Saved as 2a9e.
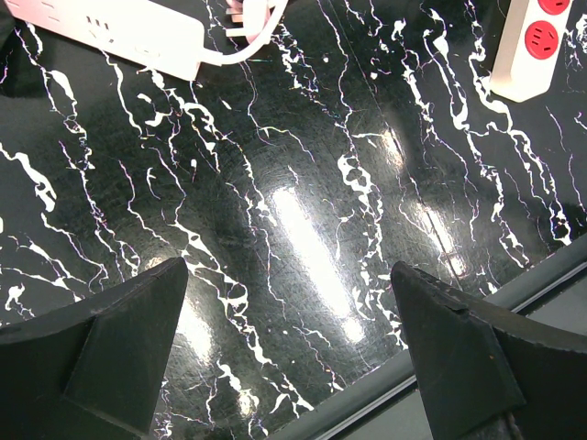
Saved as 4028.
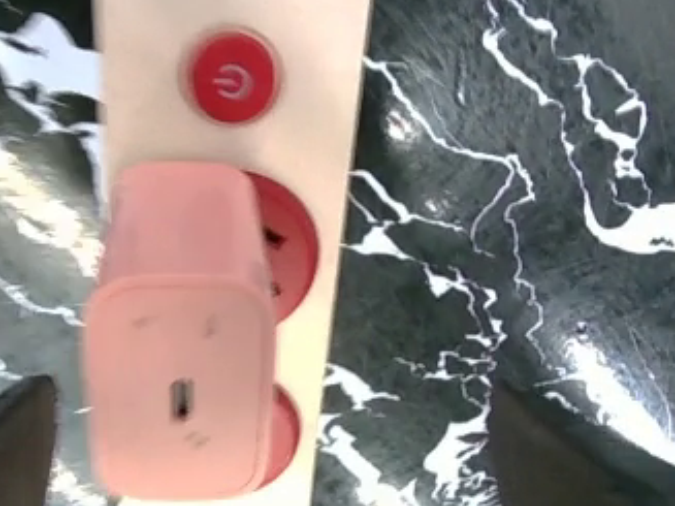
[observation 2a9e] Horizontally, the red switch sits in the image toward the right.
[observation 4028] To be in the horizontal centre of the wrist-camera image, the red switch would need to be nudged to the right.
